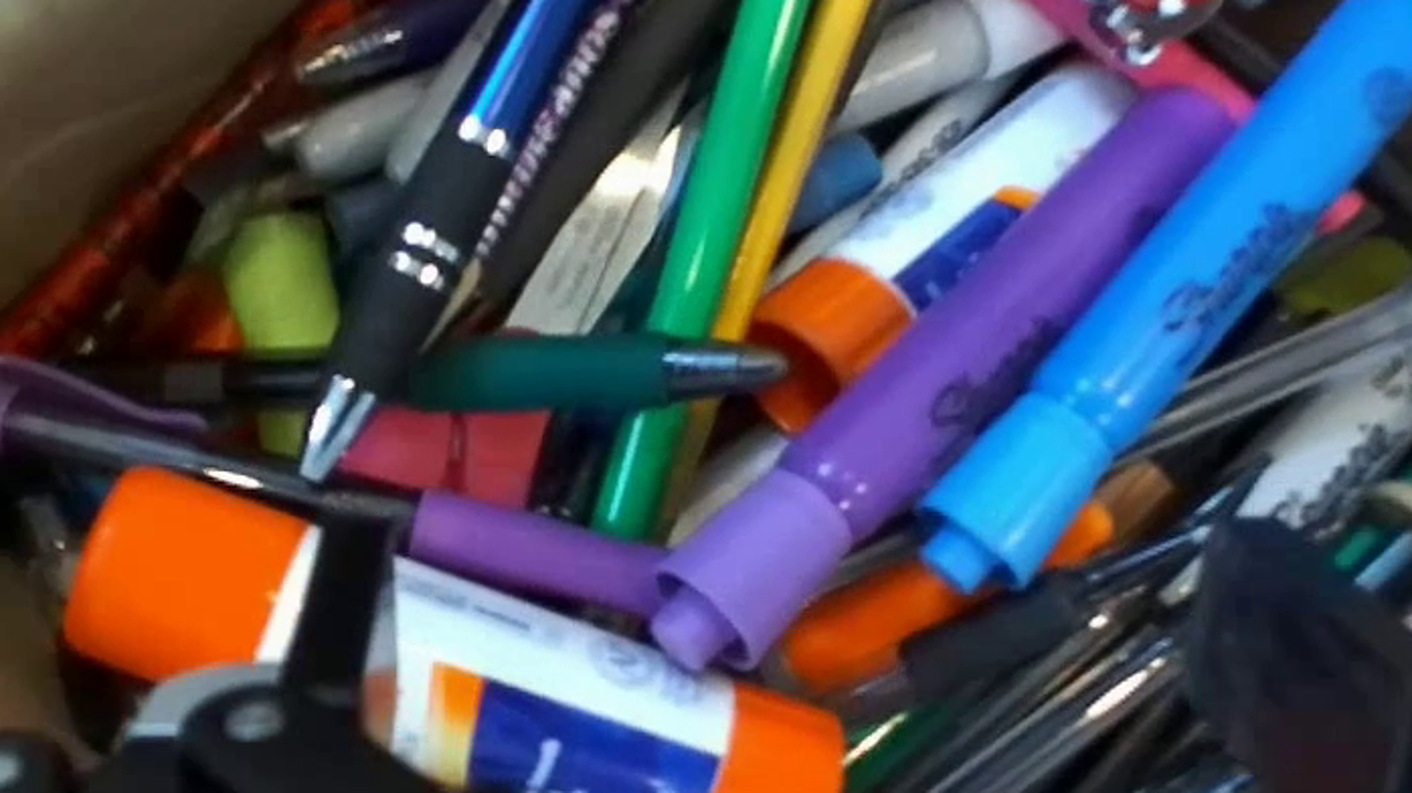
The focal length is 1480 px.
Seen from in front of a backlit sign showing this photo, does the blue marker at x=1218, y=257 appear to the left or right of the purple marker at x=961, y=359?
Right
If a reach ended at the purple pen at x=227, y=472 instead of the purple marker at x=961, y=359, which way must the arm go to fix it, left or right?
Right
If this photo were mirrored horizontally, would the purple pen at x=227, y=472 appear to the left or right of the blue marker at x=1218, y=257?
Right
